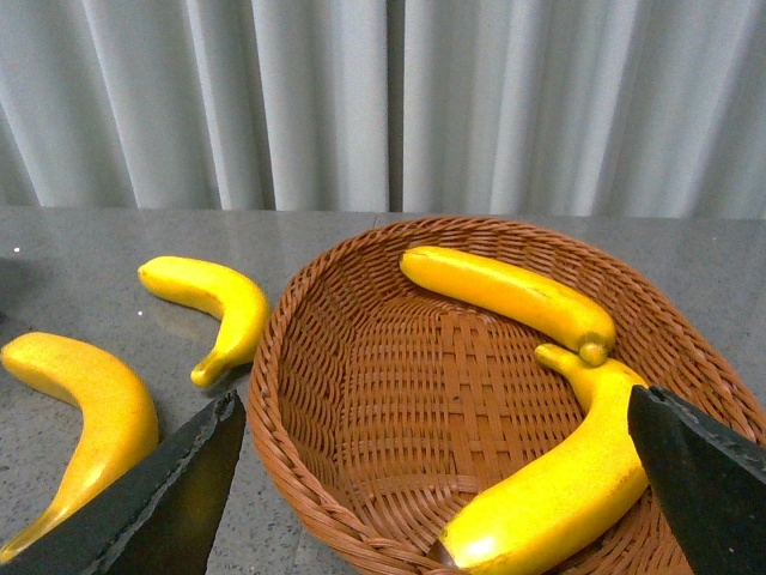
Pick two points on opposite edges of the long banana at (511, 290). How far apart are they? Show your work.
Real span ≈ 3.8 cm
Opposite edges: (501, 313), (522, 269)
Apparent span = sqrt((522 - 501)^2 + (313 - 269)^2) = 49 px
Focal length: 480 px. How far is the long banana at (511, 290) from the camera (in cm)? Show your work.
Depth = focal length * real span / apparent span = 480 * 3.8 / 49 = 37.2 cm
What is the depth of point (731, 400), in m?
0.24
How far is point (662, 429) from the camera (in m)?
0.09
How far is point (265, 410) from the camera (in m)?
0.23
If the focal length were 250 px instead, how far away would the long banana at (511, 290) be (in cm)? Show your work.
Depth = focal length * real span / apparent span = 250 * 3.8 / 49 = 19.4 cm
